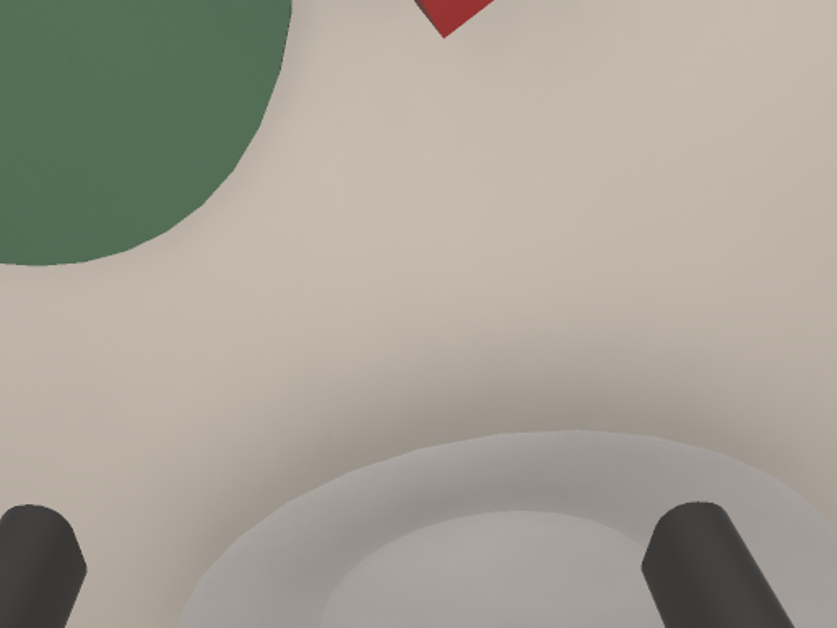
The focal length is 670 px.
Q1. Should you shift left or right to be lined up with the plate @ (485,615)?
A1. Easy: right.

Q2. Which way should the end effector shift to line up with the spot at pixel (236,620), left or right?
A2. My answer: left.

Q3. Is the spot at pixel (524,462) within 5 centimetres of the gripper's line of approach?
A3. yes

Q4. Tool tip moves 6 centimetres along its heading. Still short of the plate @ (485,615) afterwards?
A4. no

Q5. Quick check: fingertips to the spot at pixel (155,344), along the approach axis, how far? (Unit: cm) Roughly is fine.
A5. Approximately 4 centimetres.

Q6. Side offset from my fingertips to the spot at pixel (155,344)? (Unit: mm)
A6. For the spot at pixel (155,344): 45 millimetres to the left.

